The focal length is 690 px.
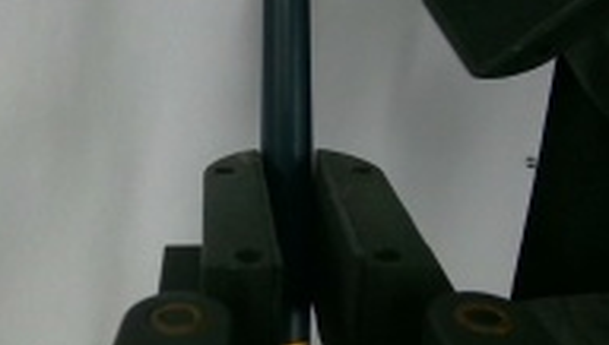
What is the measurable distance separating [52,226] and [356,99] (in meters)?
0.079

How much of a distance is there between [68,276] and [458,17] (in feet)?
0.315

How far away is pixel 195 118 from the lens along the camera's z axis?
157 millimetres

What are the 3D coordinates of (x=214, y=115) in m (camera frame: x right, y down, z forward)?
(-0.021, -0.013, 0.158)

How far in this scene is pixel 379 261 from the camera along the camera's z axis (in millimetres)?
75

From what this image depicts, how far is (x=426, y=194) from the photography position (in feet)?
0.583

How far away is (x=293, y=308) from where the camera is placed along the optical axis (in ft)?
0.303

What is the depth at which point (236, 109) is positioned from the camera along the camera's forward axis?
0.160m

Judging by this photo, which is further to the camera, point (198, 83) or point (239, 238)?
point (198, 83)

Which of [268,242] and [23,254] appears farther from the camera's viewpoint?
[23,254]

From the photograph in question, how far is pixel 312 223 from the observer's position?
0.093 metres

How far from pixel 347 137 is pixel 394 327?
10.0 centimetres

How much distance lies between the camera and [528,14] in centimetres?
11.9

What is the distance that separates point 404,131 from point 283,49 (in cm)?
9.1

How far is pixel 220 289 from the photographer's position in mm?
72

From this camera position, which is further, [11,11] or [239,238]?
[11,11]

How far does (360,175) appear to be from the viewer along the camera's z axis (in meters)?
0.092

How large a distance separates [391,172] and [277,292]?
0.345 ft

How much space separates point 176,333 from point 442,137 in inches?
4.98

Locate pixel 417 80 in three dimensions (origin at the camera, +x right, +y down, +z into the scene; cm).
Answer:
(2.8, -2.3, 17.8)

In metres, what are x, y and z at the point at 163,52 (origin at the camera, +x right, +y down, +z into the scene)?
(-0.033, -0.028, 0.155)
